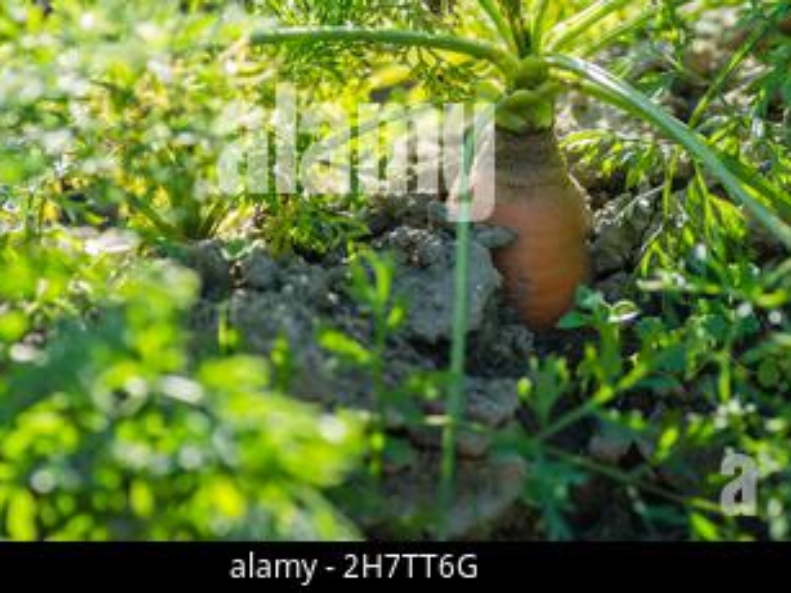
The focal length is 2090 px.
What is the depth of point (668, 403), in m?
0.717
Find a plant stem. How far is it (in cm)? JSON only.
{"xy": [457, 328], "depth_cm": 62.6}
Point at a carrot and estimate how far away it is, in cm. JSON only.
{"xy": [537, 225], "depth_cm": 76.1}
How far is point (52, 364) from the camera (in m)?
0.568
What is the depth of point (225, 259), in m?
0.715
